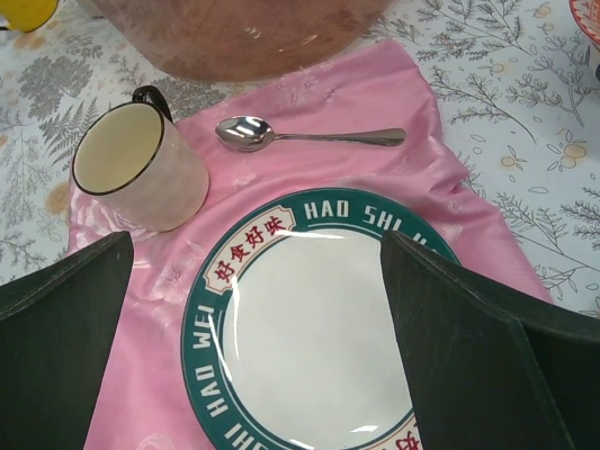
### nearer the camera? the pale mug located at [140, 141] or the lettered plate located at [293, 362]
lettered plate

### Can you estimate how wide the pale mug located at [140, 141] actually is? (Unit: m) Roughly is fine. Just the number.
0.08

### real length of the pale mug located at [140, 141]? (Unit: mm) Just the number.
114

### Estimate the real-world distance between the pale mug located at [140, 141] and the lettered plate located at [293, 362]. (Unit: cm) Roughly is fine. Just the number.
21

